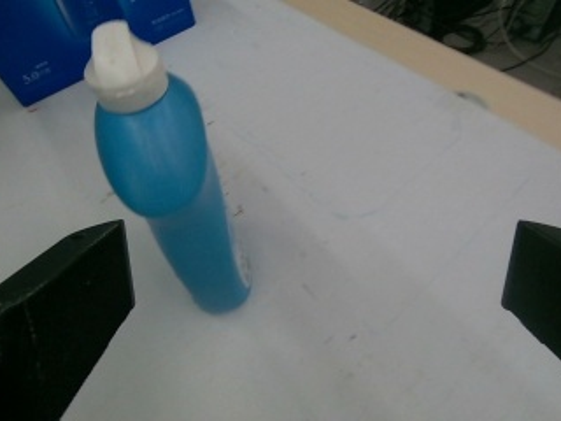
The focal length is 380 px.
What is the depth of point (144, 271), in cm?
31.7
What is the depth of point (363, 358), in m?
0.264
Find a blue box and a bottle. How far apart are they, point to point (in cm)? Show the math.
Blue box: at (27, 34), depth ≈ 41.2 cm
Bottle: at (149, 127), depth ≈ 16.3 cm
Difference in the image plane ≈ 27.0 cm
Depth difference = 41.2 - 16.3 = 24.9 cm
Straight-line distance = √(difference in the image plane² + depth difference²) = √(27.0² + 24.9²) = 36.7 cm
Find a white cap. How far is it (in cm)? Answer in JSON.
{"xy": [125, 76], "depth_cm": 15.1}
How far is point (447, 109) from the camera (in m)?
0.392
